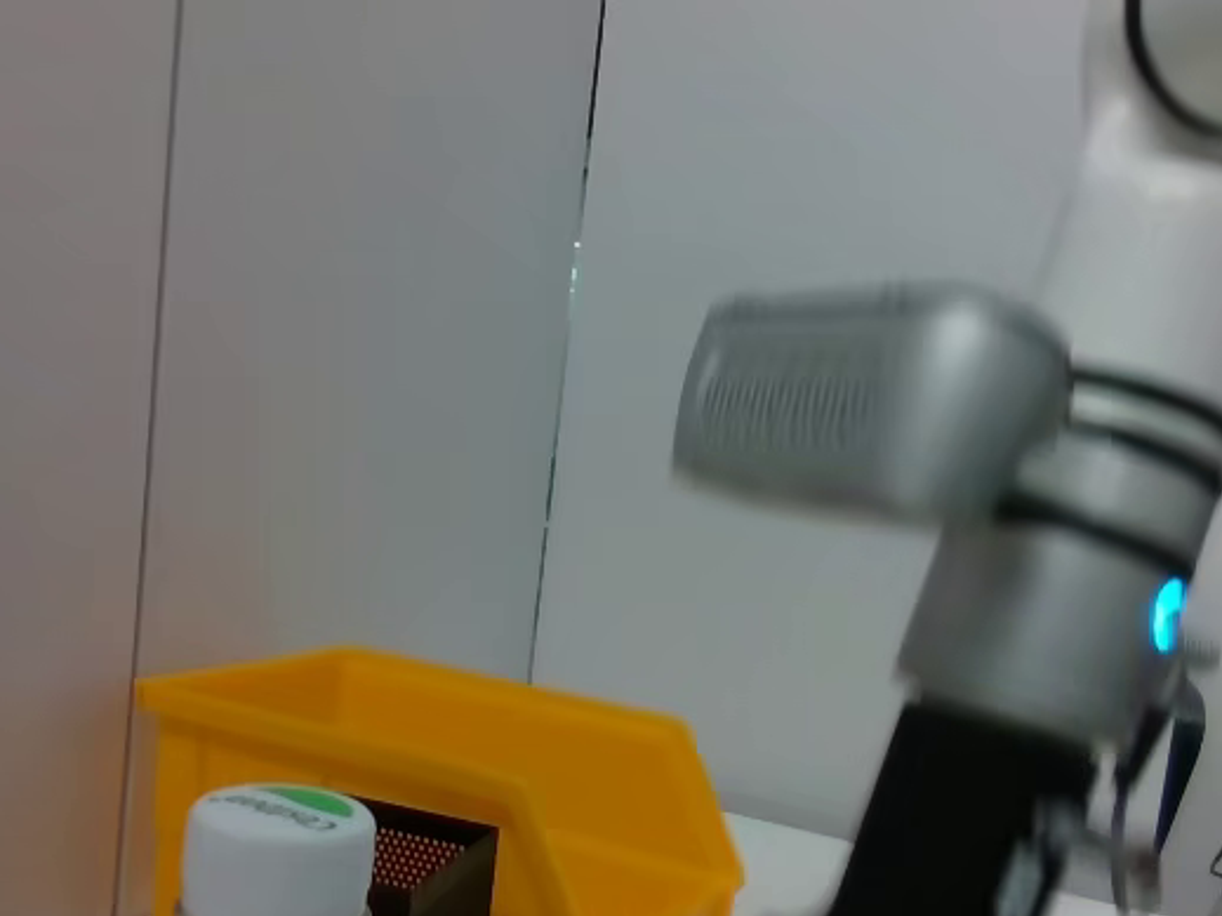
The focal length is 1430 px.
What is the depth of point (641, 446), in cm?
95.5
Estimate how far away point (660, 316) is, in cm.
94.4
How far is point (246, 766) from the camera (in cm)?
55.4
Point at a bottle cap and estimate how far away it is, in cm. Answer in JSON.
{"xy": [276, 853], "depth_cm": 22.9}
